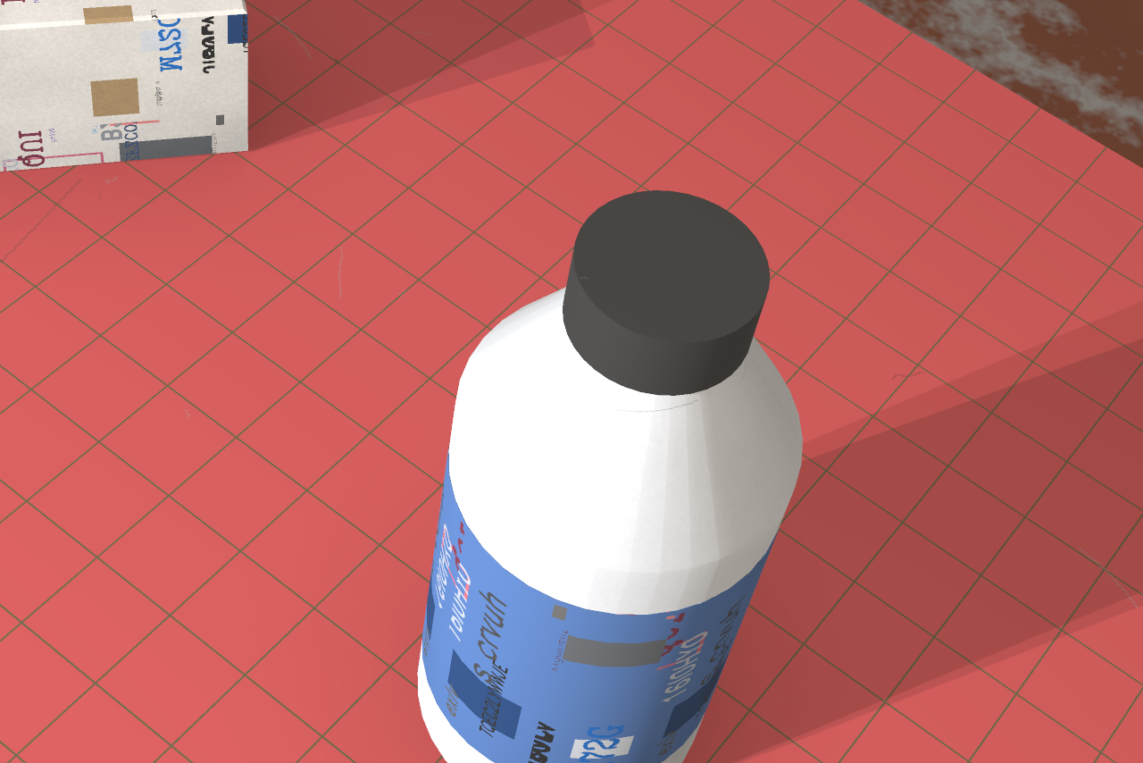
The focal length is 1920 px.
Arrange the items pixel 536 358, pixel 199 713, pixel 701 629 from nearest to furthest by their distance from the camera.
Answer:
pixel 536 358
pixel 701 629
pixel 199 713

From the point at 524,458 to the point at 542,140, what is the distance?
0.649 ft

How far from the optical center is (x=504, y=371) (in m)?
0.309

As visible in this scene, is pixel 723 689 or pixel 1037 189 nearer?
pixel 723 689

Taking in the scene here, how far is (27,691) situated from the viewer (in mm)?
377

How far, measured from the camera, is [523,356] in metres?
0.306

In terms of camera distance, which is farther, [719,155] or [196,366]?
[719,155]

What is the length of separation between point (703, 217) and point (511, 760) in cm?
12.1

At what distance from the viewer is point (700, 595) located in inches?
12.38

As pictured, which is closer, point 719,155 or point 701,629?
point 701,629

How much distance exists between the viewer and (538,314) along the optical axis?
0.311 metres

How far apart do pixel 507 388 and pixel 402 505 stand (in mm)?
114

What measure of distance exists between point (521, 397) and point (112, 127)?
19.0 centimetres

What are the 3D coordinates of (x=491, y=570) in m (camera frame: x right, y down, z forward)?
(-0.013, 0.031, 0.320)

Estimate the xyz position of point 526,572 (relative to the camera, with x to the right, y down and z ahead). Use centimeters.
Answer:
(-0.7, 3.1, 31.2)

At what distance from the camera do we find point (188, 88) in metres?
0.449

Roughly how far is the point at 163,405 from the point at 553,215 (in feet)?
0.356

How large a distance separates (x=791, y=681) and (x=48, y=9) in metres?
0.219

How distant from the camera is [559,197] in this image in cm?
47.6

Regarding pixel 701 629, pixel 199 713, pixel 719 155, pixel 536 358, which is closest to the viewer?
pixel 536 358

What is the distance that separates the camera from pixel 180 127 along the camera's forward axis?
1.504 ft

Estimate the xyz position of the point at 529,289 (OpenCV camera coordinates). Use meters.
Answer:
(-0.010, -0.022, 0.457)

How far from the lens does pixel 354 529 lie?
410 mm
